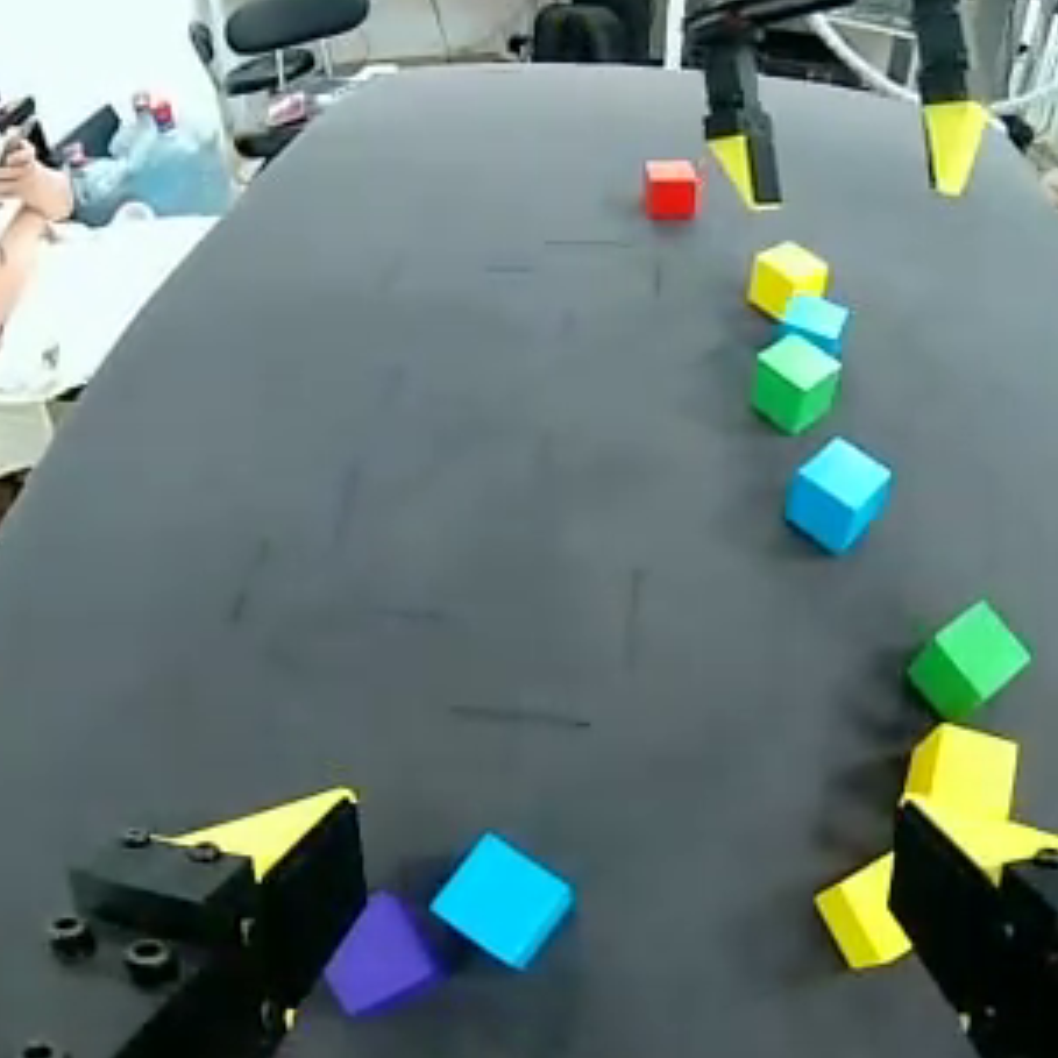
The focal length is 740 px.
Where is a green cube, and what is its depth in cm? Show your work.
Location: (794, 378)
Opposite edges: (768, 421), (817, 348)
Size in pixels = sqrt((817 - 768)**2 + (421 - 348)**2) = 88 px
Real size ~ 4.2 cm
Distance from the camera = focal length * real size / size in pixels = 740 * 4.2 / 88 = 35.3 cm
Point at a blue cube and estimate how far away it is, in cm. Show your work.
Location: (843, 487)
Opposite edges: (807, 536), (864, 456)
Size in pixels = sqrt((864 - 807)**2 + (536 - 456)**2) = 98 px
Real size ~ 4.1 cm
Distance from the camera = focal length * real size / size in pixels = 740 * 4.1 / 98 = 31.0 cm
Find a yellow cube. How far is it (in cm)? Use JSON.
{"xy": [787, 274], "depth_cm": 37.0}
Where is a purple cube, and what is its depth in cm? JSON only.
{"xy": [385, 958], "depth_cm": 18.0}
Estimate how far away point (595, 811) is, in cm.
23.9
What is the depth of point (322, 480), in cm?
32.1
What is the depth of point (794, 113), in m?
0.582
